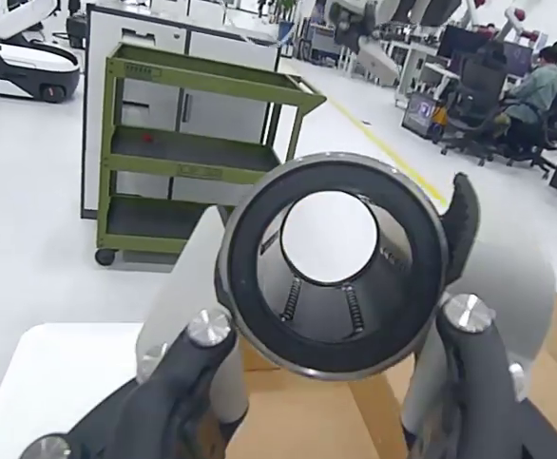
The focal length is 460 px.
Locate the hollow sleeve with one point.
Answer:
[314,316]

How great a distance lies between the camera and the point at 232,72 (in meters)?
1.66

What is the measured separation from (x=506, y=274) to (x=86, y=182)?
2.12 metres

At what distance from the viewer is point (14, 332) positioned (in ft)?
4.64

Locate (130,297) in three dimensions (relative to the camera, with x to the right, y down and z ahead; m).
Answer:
(-0.515, 0.233, 1.627)

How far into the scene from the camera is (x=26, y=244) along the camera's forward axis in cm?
179.9

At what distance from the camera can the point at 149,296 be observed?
1.65m

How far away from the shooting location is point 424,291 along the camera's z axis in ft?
0.33

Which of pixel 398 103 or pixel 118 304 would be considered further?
pixel 398 103

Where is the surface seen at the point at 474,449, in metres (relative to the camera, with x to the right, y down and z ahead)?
(0.028, 0.032, 0.064)

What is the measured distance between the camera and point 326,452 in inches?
20.21

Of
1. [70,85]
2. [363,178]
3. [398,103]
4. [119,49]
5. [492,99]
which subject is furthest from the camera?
[398,103]

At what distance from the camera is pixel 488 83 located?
3628 millimetres

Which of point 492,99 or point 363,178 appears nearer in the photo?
point 363,178

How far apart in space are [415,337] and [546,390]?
19.59 inches

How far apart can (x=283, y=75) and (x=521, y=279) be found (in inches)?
69.25

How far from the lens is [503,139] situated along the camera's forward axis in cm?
396.7

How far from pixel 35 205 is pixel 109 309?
0.79 m
